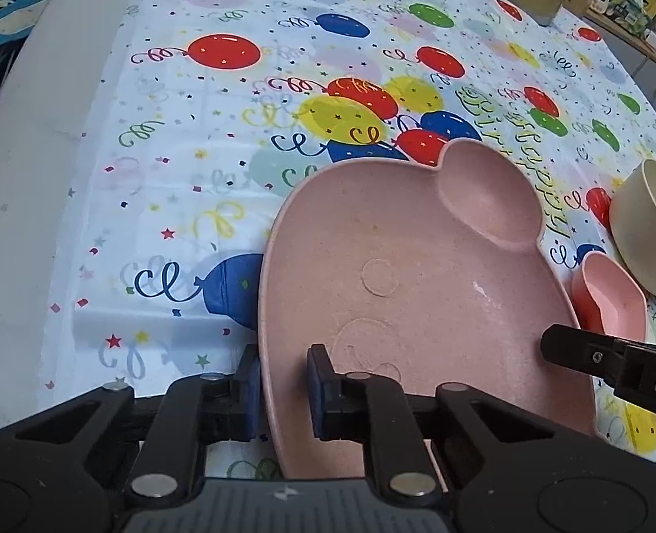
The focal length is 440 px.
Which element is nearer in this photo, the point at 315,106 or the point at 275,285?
the point at 275,285

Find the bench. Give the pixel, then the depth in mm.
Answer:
(13, 188), 167 mm

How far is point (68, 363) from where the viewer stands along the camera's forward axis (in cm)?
14.4

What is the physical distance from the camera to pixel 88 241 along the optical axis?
0.556ft

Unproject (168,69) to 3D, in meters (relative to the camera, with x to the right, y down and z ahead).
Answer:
(-0.095, -0.119, 0.235)

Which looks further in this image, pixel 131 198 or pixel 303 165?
pixel 303 165

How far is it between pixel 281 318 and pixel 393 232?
0.07 m

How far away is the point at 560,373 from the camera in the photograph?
18.5cm

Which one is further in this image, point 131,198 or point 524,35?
point 524,35

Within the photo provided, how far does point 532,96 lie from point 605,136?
0.11 m

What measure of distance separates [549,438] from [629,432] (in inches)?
8.53

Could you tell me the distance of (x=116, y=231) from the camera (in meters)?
0.18

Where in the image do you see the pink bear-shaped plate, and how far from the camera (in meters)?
(413,294), 0.197 meters

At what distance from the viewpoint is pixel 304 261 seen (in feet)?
0.57

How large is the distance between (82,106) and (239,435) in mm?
200

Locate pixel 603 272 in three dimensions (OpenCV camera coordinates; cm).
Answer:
(18.3, 0.5, 25.1)

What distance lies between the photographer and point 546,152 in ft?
1.04

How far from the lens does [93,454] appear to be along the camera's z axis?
63 mm

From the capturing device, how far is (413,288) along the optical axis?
0.20 m
